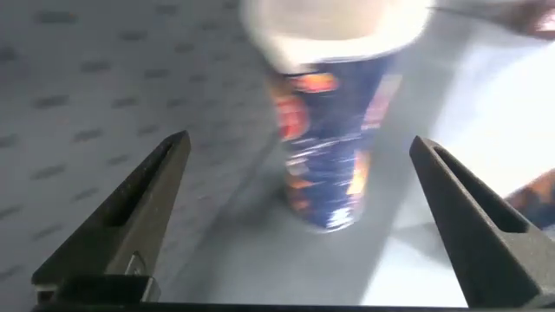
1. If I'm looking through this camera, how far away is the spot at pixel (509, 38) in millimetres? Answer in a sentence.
It's roughly 381 mm from the lens.
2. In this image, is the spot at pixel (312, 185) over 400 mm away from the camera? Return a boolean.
False
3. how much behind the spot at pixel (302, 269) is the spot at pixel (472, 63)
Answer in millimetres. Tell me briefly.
Around 122 mm, I think.
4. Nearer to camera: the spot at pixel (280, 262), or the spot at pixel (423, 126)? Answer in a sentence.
The spot at pixel (280, 262) is in front.
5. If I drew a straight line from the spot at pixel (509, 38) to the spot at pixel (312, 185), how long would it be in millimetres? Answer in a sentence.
That's roughly 391 mm.
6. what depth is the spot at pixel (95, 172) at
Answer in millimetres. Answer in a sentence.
It's 143 mm away.
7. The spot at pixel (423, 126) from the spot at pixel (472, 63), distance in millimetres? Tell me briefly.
133 mm or so.
